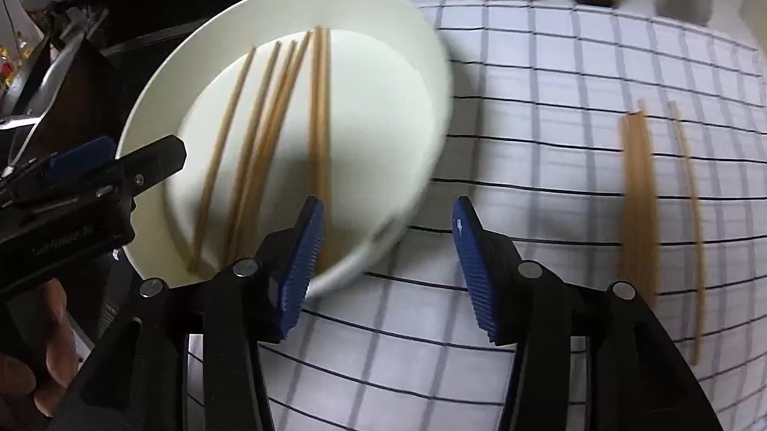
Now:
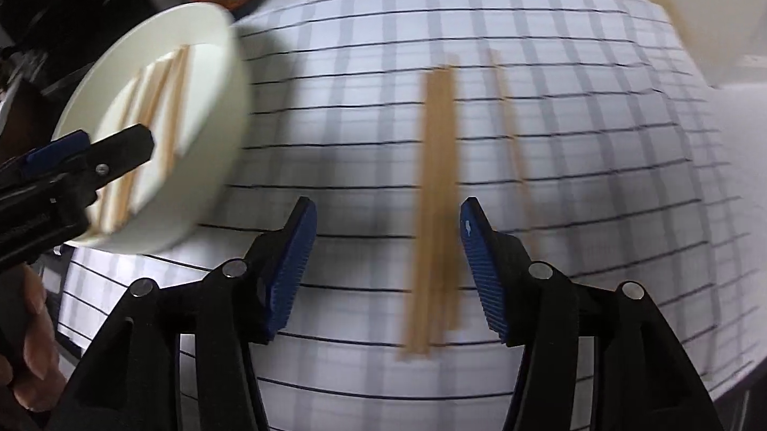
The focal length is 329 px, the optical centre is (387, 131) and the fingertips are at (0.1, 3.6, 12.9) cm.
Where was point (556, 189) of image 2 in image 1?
[716, 252]
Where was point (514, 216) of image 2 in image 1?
[690, 276]
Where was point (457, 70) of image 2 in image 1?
[646, 119]
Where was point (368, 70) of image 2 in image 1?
[563, 102]
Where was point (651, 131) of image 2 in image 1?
out of view
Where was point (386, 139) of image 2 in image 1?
[590, 190]
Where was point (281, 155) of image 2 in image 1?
[477, 194]
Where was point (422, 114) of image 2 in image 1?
[622, 164]
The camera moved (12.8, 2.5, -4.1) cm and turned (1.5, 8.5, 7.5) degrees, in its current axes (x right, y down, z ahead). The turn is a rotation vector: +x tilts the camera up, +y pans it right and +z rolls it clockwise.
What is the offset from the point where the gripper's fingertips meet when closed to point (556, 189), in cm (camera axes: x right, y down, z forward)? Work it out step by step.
Match in image 1: (716, 252)
Lens distortion: too large to triangulate
Depth ≈ 22.8 cm
Right of the camera ≈ 13.0 cm
Down from the camera ≈ 4.5 cm
Offset = (right, down, depth) − fingertips = (13.0, 4.5, 22.8) − (0.1, 3.6, 12.9) = (12.9, 0.9, 9.9) cm
Between the fingers? no
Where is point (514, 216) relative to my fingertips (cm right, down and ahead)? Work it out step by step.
Match in image 1: (690, 276)
Lens distortion: too large to triangulate
Depth ≈ 22.3 cm
Right of the camera ≈ 9.3 cm
Down from the camera ≈ 6.2 cm
Offset = (right, down, depth) − fingertips = (9.3, 6.2, 22.3) − (0.1, 3.6, 12.9) = (9.2, 2.6, 9.4) cm
Between the fingers? no
